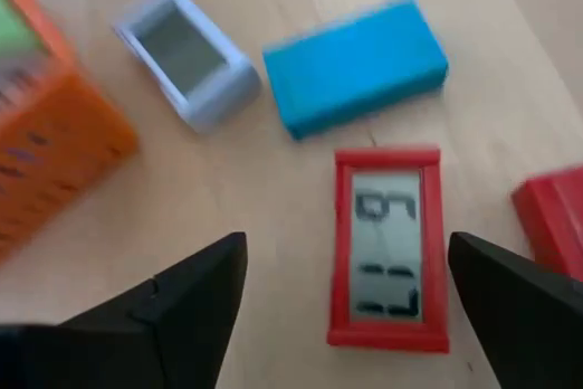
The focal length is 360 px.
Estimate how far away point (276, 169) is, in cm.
13.8
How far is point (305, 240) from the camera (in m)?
0.13
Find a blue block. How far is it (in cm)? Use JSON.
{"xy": [369, 63], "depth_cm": 12.9}
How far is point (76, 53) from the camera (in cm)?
17.4
